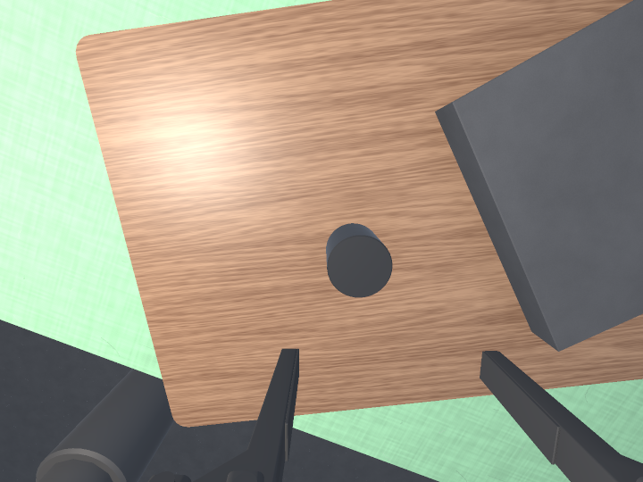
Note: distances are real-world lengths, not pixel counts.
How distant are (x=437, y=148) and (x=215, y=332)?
0.831 feet

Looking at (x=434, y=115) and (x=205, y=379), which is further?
(x=205, y=379)

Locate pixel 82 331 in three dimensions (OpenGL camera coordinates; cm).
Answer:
(-22.3, -8.4, -28.4)

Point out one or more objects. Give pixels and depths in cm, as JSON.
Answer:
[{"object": "box", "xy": [563, 176], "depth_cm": 21.9}, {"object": "cylinder", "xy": [357, 261], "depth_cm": 21.4}]

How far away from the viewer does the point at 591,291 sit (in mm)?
238

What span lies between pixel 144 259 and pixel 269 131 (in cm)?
15.6

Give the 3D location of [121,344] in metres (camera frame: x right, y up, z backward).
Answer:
(-0.188, -0.097, -0.287)

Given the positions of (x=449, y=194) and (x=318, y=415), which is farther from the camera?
(x=318, y=415)

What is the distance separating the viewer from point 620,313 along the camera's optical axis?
242 millimetres

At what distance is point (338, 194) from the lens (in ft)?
0.841

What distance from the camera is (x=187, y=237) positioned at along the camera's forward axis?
0.868 ft

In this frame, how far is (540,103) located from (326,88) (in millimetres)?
152

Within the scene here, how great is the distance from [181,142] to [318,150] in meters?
0.111

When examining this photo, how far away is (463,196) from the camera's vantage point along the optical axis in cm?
25.7

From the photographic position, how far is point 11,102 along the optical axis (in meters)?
0.241

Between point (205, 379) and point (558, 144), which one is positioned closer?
point (558, 144)

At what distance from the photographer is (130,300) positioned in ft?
0.909

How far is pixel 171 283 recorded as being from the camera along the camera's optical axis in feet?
0.897
